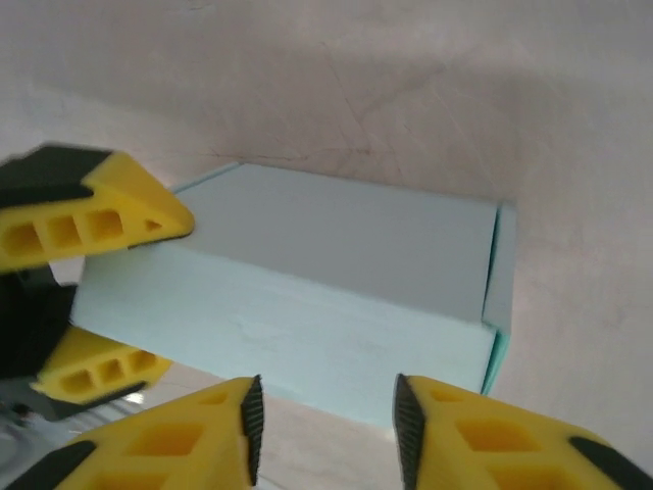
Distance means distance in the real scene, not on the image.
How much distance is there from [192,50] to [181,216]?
135mm

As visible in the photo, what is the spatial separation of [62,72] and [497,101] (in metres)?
0.284

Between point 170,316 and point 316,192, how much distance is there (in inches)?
3.59

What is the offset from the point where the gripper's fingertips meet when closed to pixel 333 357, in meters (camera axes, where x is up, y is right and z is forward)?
(0.000, 0.002, 0.032)

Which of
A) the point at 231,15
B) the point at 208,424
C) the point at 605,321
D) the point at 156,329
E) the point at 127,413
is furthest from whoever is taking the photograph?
the point at 127,413

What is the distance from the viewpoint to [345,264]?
13.3 centimetres

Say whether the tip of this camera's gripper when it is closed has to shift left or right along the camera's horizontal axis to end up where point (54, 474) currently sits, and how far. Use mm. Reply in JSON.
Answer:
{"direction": "left", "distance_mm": 38}

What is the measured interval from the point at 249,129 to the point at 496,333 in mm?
178

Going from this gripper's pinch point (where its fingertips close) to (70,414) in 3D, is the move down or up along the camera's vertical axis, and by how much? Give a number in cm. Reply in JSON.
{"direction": "down", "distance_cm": 3.1}

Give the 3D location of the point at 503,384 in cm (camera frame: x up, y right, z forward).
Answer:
(-7.6, 10.0, 21.9)

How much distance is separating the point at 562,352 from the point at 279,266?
6.32 inches

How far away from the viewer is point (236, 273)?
0.132 metres

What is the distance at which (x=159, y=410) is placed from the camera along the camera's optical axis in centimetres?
7.2

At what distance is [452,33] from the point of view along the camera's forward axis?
176mm

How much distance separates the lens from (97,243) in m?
0.133

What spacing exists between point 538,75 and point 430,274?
0.107 meters

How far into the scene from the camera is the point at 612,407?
0.655 feet

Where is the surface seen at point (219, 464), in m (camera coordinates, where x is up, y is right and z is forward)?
(-0.033, -0.015, 0.060)

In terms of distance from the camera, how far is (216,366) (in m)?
0.136

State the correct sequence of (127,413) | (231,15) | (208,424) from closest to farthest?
(208,424)
(231,15)
(127,413)

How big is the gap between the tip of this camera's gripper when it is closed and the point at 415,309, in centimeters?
3.6

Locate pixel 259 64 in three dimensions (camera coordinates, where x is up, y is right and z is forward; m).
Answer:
(0.099, -0.034, 0.217)

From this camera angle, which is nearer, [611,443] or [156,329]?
[156,329]

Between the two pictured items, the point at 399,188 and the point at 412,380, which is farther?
the point at 399,188

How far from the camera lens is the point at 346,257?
0.137 m

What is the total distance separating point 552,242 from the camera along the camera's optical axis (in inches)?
7.35

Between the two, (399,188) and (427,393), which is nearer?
(427,393)
